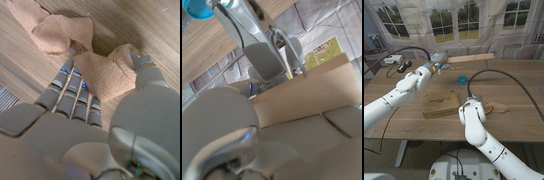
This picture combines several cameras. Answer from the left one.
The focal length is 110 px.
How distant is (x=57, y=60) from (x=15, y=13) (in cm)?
10.8

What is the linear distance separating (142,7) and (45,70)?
0.814 feet

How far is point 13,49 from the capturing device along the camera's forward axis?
303mm

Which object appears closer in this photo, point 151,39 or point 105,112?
point 151,39

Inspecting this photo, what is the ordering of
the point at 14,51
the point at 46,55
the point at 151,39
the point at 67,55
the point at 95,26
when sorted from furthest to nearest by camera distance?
the point at 14,51, the point at 46,55, the point at 67,55, the point at 95,26, the point at 151,39

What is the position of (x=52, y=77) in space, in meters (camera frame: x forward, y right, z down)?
(0.297, -0.101, -0.031)

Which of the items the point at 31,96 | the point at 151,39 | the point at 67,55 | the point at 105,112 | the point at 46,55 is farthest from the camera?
the point at 31,96

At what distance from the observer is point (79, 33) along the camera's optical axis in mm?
156

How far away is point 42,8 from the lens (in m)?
0.18

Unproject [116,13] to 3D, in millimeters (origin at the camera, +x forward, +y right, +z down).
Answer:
(136, 31, -84)

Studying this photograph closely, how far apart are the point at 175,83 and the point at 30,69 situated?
346mm

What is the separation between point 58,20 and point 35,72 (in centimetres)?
21.2

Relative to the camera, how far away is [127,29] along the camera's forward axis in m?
0.14

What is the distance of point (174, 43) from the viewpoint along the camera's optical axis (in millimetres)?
129

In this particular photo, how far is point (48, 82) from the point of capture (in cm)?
32.9

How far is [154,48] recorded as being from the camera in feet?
0.46

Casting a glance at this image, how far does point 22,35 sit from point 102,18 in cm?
19.7

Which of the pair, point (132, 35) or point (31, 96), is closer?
point (132, 35)

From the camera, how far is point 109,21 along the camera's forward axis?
14.5 cm

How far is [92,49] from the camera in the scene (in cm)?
17.2

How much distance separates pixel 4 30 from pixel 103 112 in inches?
12.08

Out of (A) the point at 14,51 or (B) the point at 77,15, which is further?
(A) the point at 14,51

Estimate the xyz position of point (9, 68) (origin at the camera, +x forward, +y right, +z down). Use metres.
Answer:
(0.405, -0.299, -0.073)
